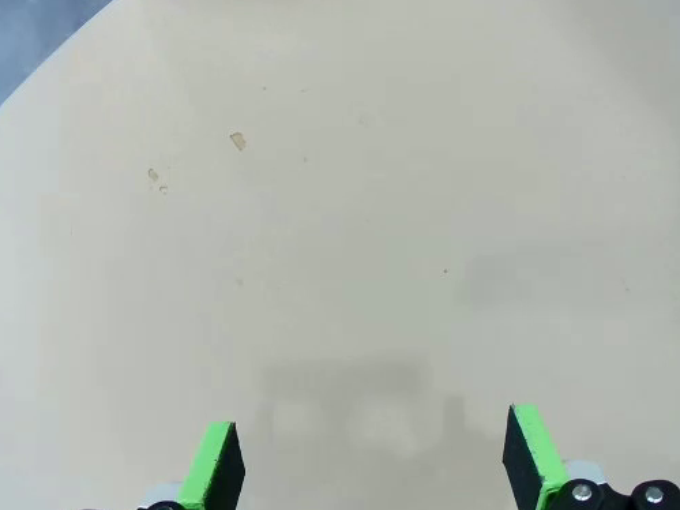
Question: Depth of the point at (323, 97) from the viewer?
Answer: Approximately 27.4 cm.

Question: Give the depth of the point at (318, 491) relative to the camera.
Answer: Approximately 23.5 cm.

Question: Tell me how far it is between the point at (323, 97) and the point at (68, 68).
Answer: Approximately 20.9 cm.

Question: What's the straight distance from the point at (506, 176) over to the point at (318, 491)?
Answer: Approximately 19.1 cm.

Question: How far away from the viewer does the point at (567, 15) sit?
Answer: Approximately 25.6 cm.

Question: Distance of the point at (616, 218) from the lens?
Answer: Approximately 23.2 cm.

Question: How far is the point at (428, 150) from me, looking through this camera?
Answer: Approximately 25.7 cm.

Question: What distance is the point at (68, 68) from the camera at?
Answer: Approximately 31.9 cm.

